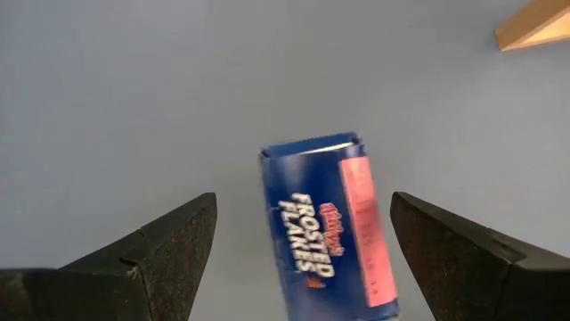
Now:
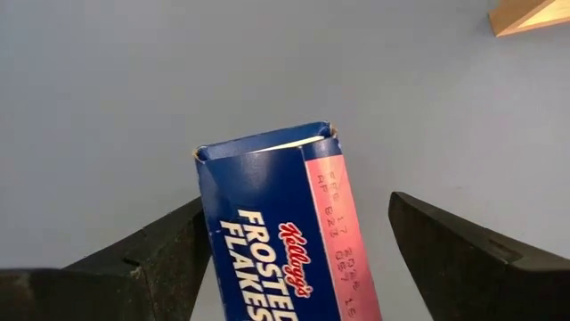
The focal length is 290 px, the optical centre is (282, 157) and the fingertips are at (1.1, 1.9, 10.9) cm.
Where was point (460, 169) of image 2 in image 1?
[461, 170]
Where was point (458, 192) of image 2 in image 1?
[458, 191]
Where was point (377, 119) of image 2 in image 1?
[390, 122]
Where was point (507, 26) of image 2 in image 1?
[511, 42]
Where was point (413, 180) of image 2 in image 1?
[419, 177]
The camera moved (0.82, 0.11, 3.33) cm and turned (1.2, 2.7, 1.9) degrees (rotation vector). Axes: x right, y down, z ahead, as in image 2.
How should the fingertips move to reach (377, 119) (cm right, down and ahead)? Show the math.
In image 1: (390, 122)
Lens distortion: small
With the camera's turn undone = (390, 122) rotated by (-1.2, -2.7, -1.9) degrees = (373, 125)
Parallax in y = 125 - 119 = 6 px, too small to triangulate
Depth by eye: about 20.5 cm
Right of the camera = (x - centre x) * depth / focal length = (377 - 282) * 20.5 / 290 = 6.7 cm
Down from the camera = (y - centre y) * depth / focal length = (119 - 157) * 20.5 / 290 = -2.7 cm
From the fingertips = (right, down, depth) - fingertips = (6.7, -2.7, 20.5) - (1.1, 1.9, 10.9) = (5.6, -4.6, 9.6) cm
Would closing now pinch that exact spot? no
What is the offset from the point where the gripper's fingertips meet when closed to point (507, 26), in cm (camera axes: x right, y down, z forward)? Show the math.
In image 1: (511, 42)
Lens distortion: small
With the camera's turn undone = (511, 42) rotated by (-1.2, -2.7, -1.9) degrees = (484, 46)
Parallax in x = 484 - 507 = -23 px
Pixels from centre = 484 - 282 = 202 px
Depth = (focal length * move right - pixels from centre * move ahead) / parallax = (290 * 0.82 - 202 * 3.33) / (-23) = (237.8 - 672.66) / (-23) = -434.86 / (-23) = 18.9 cm
Right of the camera: about 14.9 cm
Down from the camera: about -8.7 cm
From the fingertips = (right, down, depth) - fingertips = (14.9, -8.7, 18.9) - (1.1, 1.9, 10.9) = (13.8, -10.6, 8.0) cm
Would closing now pinch that exact spot? no
